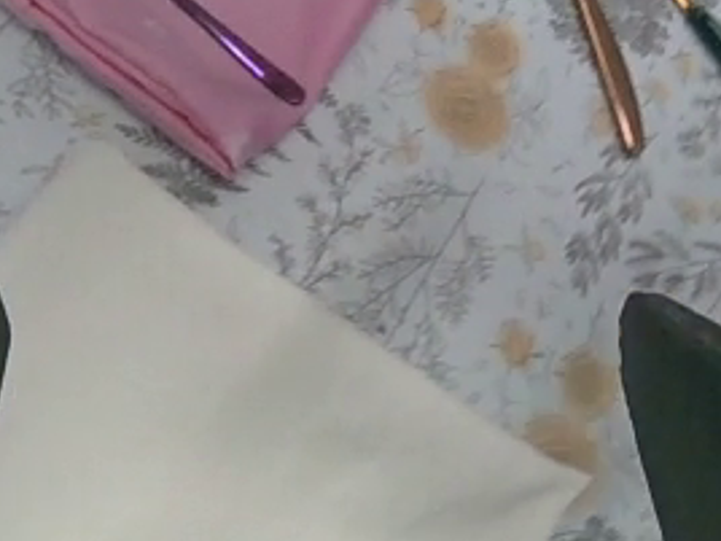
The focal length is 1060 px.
estimated 3D distance, pixel (149, 187) to pixel (251, 310)	66mm
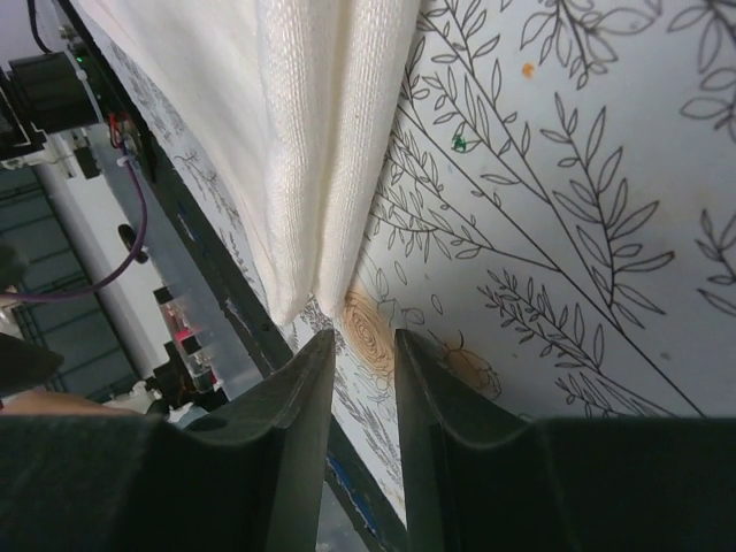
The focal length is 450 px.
estimated 3D distance, pixel (369, 337) to pixel (591, 91)	123mm
